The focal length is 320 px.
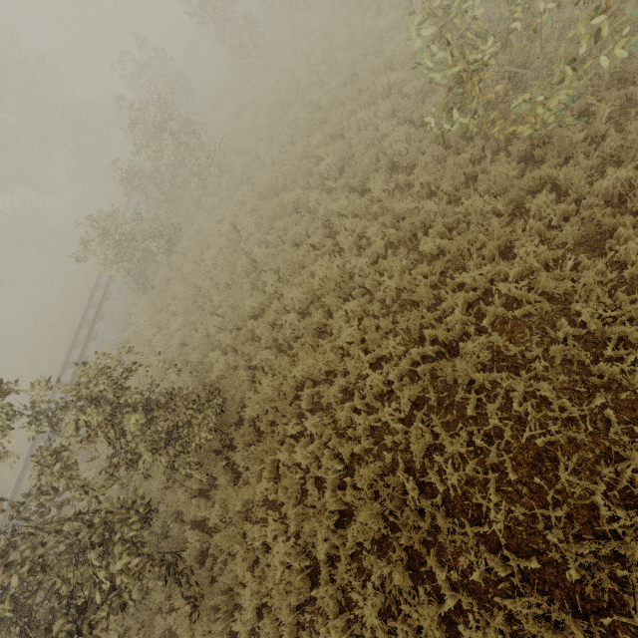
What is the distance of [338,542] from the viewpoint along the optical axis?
17.8 ft

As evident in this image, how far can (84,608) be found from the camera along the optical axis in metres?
4.95

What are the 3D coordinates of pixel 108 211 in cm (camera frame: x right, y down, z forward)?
(-833, -424, 1261)

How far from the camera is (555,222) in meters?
5.46

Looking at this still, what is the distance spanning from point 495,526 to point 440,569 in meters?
1.03

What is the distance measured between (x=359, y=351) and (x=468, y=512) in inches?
127

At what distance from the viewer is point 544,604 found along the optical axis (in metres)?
3.74

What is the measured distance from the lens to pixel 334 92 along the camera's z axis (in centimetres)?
1098

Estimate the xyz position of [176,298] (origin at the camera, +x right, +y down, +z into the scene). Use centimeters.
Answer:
(-559, -80, 1255)

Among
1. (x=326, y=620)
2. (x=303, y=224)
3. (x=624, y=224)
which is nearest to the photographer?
(x=624, y=224)

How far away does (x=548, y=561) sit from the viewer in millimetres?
4133

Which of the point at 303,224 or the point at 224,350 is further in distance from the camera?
the point at 224,350

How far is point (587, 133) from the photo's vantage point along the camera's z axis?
227 inches

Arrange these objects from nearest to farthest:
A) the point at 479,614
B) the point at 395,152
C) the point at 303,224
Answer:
the point at 479,614 < the point at 395,152 < the point at 303,224

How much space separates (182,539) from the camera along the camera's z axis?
7352 mm

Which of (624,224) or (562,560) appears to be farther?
(624,224)

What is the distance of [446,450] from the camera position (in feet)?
16.0

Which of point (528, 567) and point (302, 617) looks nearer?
point (528, 567)

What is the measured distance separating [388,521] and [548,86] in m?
7.04

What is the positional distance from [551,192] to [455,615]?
7.05 m

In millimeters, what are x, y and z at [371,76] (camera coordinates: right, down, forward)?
(1611, -7473, 9820)

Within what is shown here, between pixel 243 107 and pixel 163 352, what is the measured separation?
489 inches
